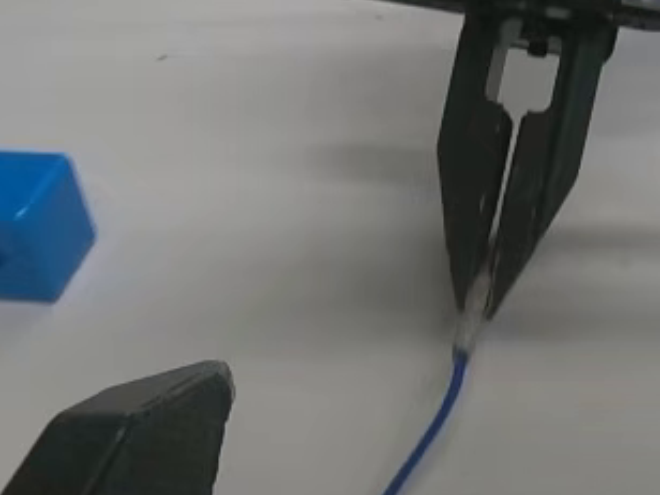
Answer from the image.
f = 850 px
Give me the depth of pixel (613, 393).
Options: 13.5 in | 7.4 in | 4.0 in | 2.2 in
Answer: 7.4 in
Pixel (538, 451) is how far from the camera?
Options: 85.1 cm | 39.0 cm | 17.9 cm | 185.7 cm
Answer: 17.9 cm
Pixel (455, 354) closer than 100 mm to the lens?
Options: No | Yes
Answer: No
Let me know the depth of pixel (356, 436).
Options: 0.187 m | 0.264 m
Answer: 0.187 m
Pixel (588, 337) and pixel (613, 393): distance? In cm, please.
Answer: 1.9 cm
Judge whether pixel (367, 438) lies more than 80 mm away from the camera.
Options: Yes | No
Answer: Yes
